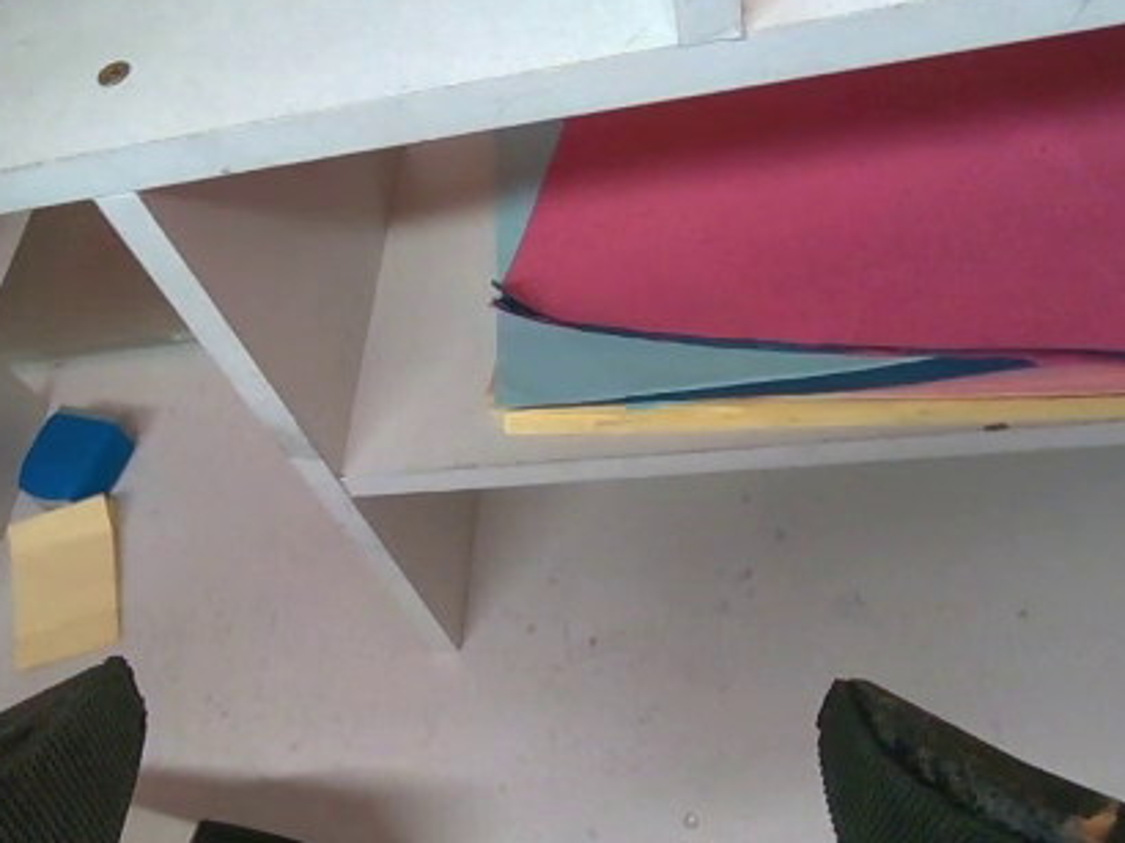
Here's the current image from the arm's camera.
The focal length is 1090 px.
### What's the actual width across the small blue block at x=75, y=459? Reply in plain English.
Side to side, the width of the small blue block at x=75, y=459 is about 45 mm.

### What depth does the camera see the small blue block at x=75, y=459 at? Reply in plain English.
From the viewpoint of this photo, the small blue block at x=75, y=459 is 518 mm away.

